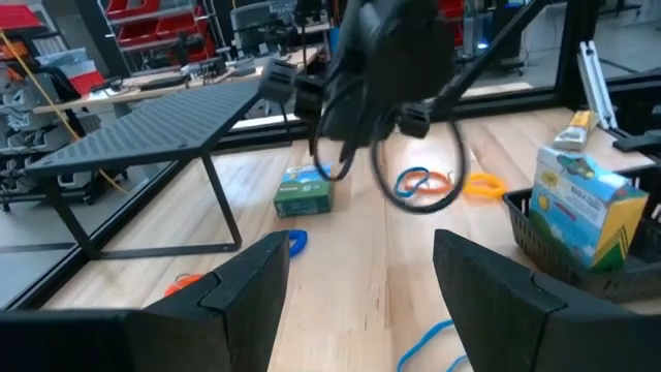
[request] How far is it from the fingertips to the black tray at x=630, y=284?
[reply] about 25.2 cm
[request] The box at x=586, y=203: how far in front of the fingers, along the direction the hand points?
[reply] about 11.7 cm
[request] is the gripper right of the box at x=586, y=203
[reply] no
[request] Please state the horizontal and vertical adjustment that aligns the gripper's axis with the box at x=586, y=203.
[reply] 16.5 cm to the right, then 3.2 cm down
